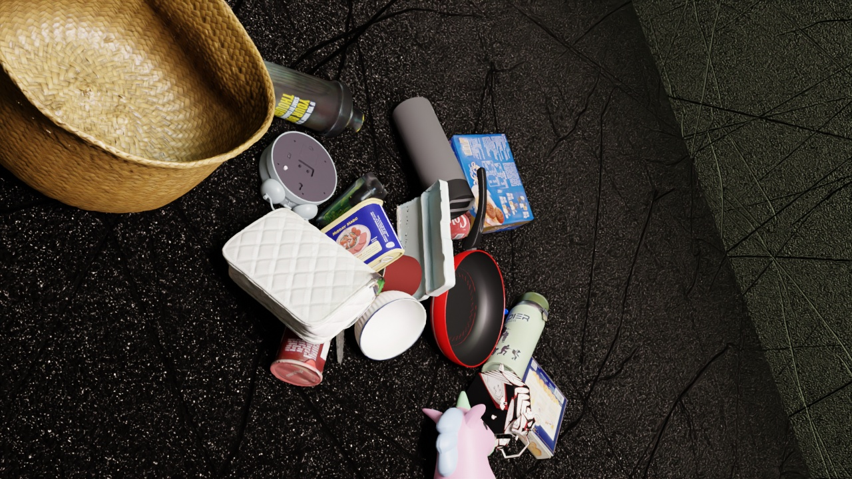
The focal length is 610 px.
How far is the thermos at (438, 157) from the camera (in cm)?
116.4
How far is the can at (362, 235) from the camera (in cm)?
95.3
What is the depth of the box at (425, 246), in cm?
106.1
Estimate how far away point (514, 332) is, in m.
1.175
